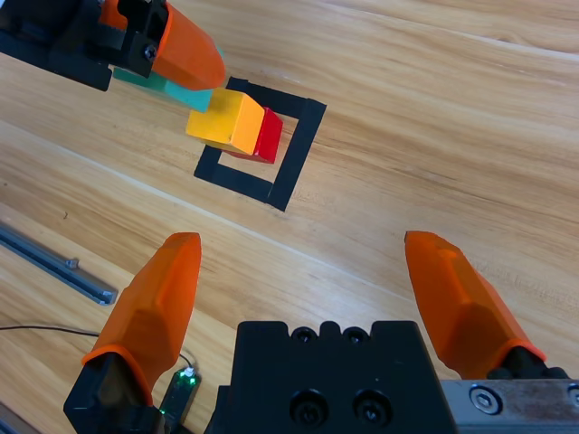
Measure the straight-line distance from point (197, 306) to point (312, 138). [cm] 19.2 cm
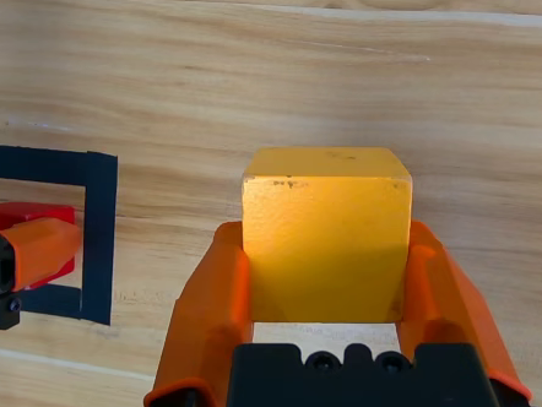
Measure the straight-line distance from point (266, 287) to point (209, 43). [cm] 17.7 cm
